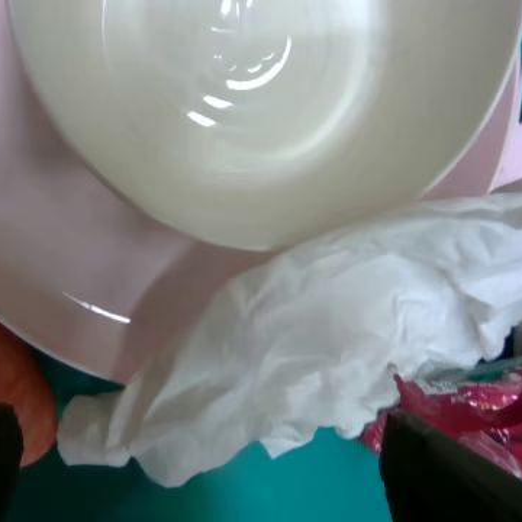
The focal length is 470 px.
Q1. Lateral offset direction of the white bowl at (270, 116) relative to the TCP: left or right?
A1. right

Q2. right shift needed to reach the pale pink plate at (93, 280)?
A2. no

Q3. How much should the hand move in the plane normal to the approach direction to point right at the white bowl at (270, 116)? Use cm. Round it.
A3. right 2 centimeters, up 5 centimeters

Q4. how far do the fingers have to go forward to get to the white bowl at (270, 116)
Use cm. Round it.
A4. about 9 centimeters

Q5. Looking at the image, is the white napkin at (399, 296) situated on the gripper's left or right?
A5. right

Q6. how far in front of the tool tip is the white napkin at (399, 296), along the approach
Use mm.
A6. about 26 millimeters

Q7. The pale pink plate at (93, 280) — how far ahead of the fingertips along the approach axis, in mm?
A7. about 65 millimeters

